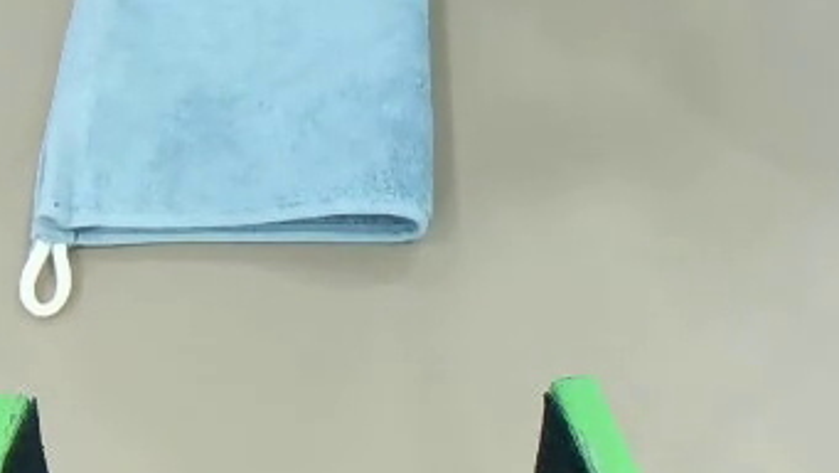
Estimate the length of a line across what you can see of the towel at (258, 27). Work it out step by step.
Real size ~ 17.6 cm
Opposite edges: (68, 34), (427, 21)
Apparent size = sqrt((427 - 68)**2 + (34 - 21)**2) = 359 px
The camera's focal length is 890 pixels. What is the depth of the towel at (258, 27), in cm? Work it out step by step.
Depth = focal length * real size / apparent size = 890 * 17.6 / 359 = 43.6 cm
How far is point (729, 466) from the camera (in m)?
0.312
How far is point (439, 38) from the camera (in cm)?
42.6
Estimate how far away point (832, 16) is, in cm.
43.4
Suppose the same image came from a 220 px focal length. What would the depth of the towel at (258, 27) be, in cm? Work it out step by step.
Depth = focal length * real size / apparent size = 220 * 17.6 / 359 = 10.8 cm
